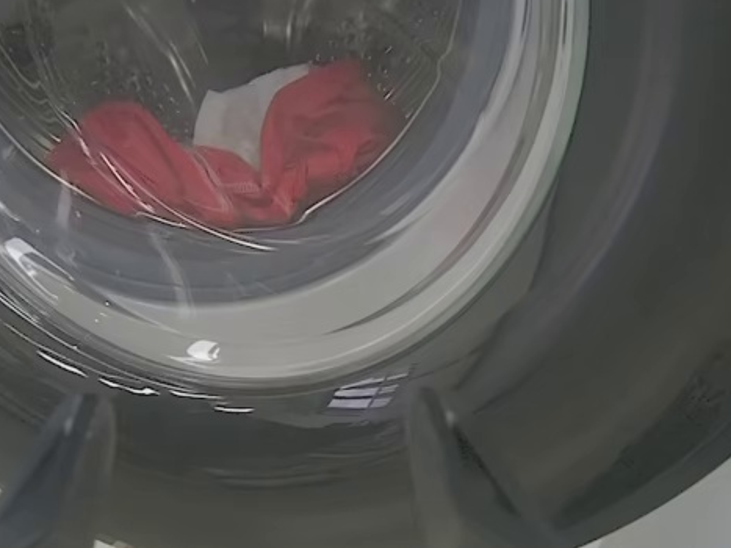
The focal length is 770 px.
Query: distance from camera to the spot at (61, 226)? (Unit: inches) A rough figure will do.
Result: 16 inches.
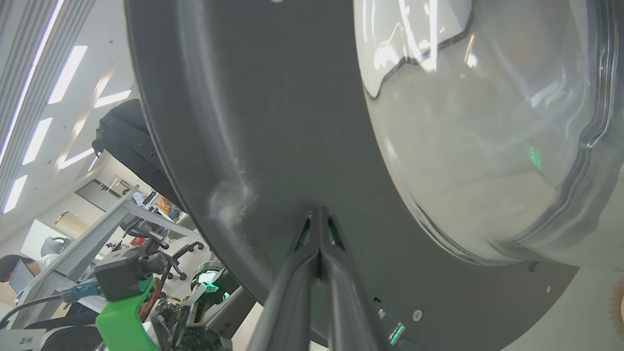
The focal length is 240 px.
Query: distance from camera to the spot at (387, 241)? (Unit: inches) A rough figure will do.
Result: 5 inches.
